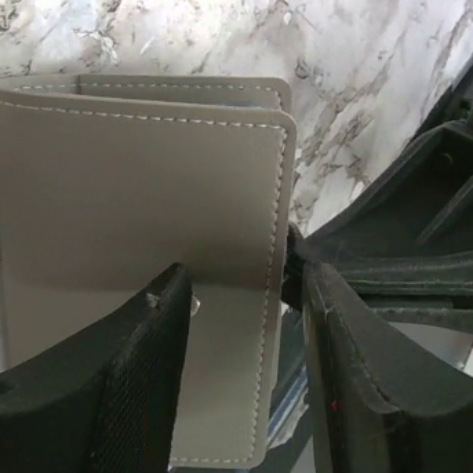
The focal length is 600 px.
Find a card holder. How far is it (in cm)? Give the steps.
Location: (146, 160)
Opposite edges: (1, 268), (281, 273)
Size in pixels = sqrt((281 - 1)^2 + (273 - 268)^2) = 280 px
True size ≈ 7.1 cm
Distance = focal length * true size / size in pixels = 600 * 7.1 / 280 = 15.2 cm
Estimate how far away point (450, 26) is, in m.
0.459
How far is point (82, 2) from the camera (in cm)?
16.2
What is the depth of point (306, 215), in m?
0.319
